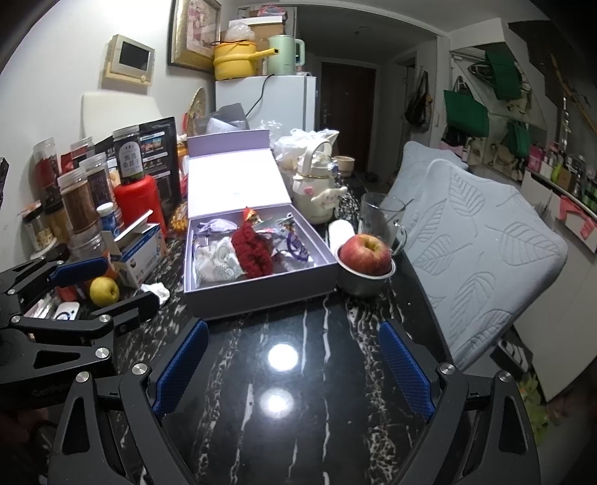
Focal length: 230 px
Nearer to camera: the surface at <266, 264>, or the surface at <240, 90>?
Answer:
The surface at <266, 264>
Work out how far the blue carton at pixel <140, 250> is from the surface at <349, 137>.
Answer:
388.1 centimetres
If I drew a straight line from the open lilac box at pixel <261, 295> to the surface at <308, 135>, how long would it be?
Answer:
47.2 centimetres
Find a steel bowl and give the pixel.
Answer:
<363, 285>
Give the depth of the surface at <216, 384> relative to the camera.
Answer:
22.6 centimetres
